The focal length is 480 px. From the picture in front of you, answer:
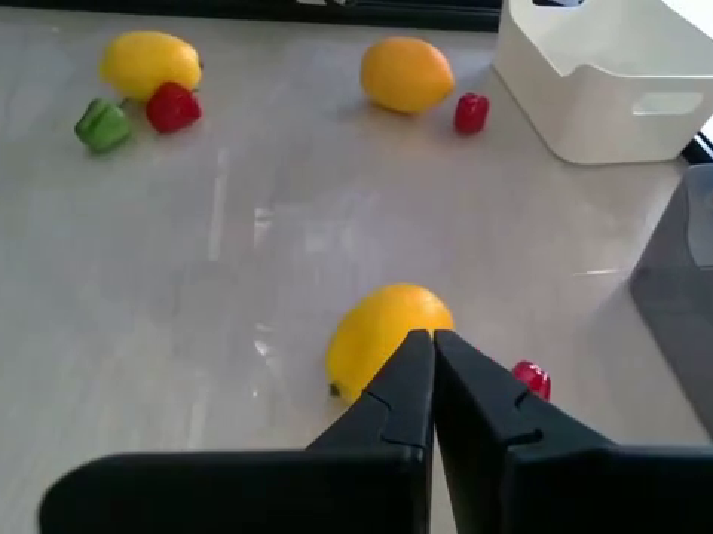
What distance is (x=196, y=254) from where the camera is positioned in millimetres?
295

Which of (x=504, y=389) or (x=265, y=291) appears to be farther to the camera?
(x=265, y=291)

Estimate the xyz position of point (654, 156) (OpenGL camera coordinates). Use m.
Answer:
(0.246, 0.092, -0.380)

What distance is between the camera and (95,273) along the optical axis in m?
0.282

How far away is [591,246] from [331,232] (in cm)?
17.7

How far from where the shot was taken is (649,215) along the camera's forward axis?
34.4cm

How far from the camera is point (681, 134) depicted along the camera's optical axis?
36.3 cm

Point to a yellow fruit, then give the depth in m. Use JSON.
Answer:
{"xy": [385, 340], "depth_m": 0.212}

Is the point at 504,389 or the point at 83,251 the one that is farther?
the point at 83,251

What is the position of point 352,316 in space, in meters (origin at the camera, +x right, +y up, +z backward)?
(-0.001, -0.023, -0.226)

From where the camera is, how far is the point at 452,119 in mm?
410

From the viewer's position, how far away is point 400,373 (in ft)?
0.264

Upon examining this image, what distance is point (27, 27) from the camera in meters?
0.464

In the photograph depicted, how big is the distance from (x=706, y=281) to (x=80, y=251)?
34.1 cm

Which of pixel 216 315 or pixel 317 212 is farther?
pixel 317 212

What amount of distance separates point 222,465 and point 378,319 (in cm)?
18.4

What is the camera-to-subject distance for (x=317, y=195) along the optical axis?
1.100ft

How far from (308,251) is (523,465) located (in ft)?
0.836
